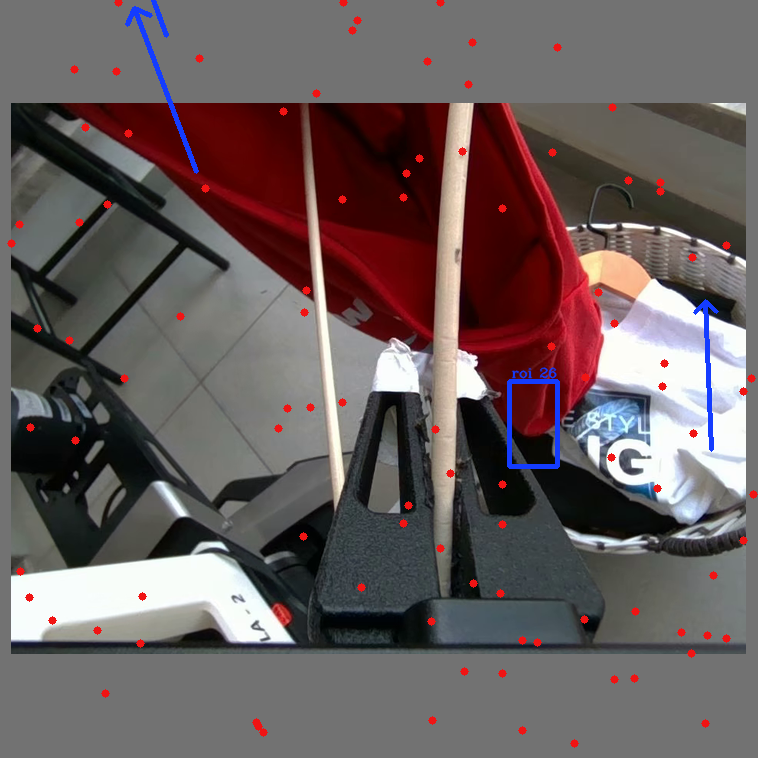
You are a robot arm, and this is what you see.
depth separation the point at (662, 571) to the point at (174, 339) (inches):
21.7
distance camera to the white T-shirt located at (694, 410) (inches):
17.9
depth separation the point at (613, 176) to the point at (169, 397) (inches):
12.7
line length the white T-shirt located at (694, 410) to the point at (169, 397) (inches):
43.4
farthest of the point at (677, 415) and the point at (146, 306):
point at (146, 306)
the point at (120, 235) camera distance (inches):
58.3
